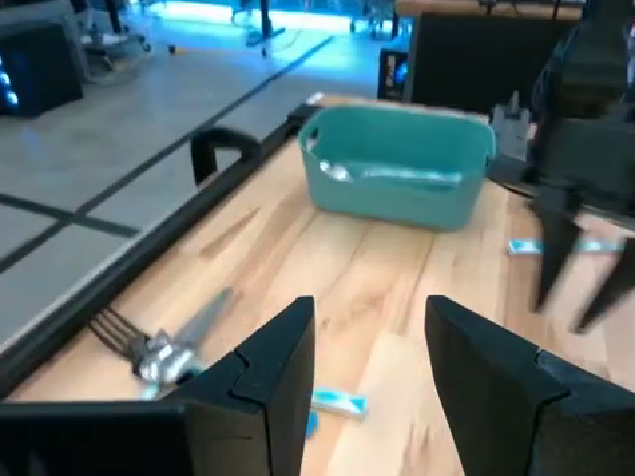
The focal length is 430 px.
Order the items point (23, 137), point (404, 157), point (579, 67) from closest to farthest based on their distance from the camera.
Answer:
point (579, 67), point (404, 157), point (23, 137)

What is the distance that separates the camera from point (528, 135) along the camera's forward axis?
23.78 inches

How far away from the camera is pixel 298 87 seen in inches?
126.25

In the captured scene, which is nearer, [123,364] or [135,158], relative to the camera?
[123,364]

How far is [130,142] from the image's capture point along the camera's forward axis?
8.231 feet

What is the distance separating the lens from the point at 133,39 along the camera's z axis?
3.634m

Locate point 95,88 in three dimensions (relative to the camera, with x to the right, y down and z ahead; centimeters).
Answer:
(-162.5, -109.2, 321.5)

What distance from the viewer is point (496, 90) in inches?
61.39

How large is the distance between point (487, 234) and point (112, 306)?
369mm

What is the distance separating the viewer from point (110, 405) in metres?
0.036

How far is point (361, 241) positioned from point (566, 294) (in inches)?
7.73

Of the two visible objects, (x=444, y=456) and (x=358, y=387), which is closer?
(x=444, y=456)

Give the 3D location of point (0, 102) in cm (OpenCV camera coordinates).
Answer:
(-197.4, -84.6, 274.6)

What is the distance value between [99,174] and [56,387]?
2154mm

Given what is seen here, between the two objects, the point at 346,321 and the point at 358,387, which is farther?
the point at 346,321

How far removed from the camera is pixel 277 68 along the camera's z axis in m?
3.559

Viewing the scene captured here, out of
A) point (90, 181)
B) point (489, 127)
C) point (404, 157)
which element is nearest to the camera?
point (489, 127)

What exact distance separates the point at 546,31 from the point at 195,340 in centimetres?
155.2

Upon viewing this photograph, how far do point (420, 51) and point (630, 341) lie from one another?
151.6cm

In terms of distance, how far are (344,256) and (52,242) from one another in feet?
5.697

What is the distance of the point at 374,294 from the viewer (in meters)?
0.386

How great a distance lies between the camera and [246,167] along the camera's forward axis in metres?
0.548

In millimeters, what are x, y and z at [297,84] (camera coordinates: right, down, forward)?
(-148, -1147, 3259)
